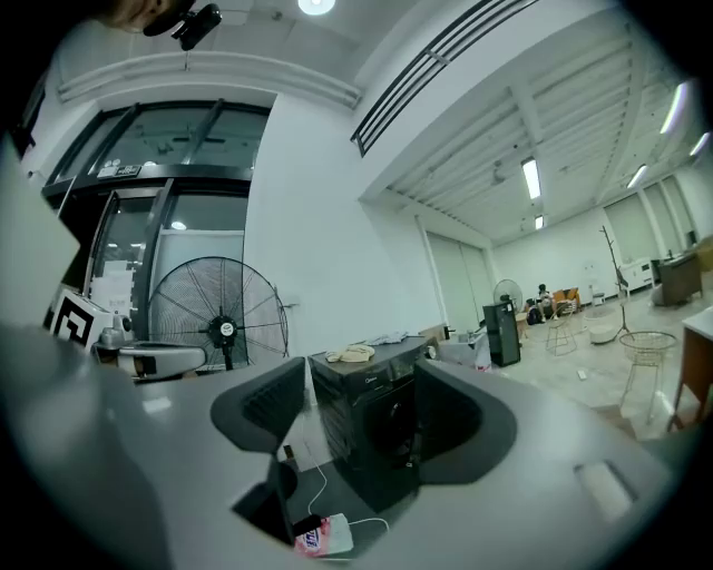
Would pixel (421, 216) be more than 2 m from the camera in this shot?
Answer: yep
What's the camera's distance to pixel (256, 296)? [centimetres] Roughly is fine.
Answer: I'd say 113 cm.
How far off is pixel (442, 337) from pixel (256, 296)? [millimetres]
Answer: The distance is about 2172 mm.
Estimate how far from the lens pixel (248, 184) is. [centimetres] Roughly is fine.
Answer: That's 150 cm.
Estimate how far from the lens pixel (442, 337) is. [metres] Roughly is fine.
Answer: Estimated at 2.03 m.
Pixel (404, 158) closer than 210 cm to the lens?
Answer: yep
